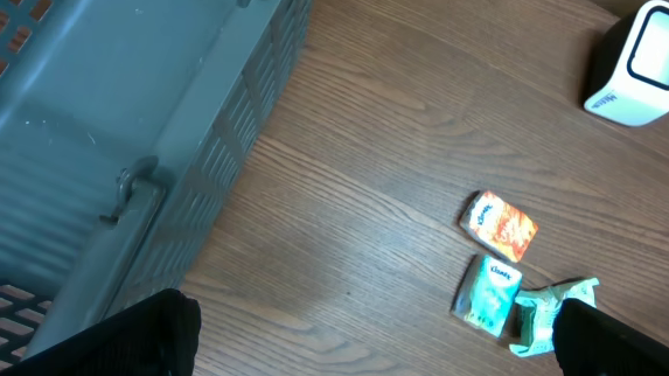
### How far ahead, along the approach direction, is the snack bag seen at (501, 227) from the gripper fingers?
Options: 136 mm | 1262 mm | 285 mm | 600 mm
285 mm

### The grey basket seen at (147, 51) - up or down from the gripper's centerline in the wrist image?
Options: down | up
up

### Tell me the distance from the viewpoint to the grey basket.
Options: 393 mm | 814 mm
393 mm

### Operator question: is the grey basket to the gripper's left in this view?
Options: Yes | No
Yes

### Relative to my fingertips, how far to the side is the snack bag seen at (501, 227)?
Options: right: 141 mm | left: 141 mm
right: 141 mm

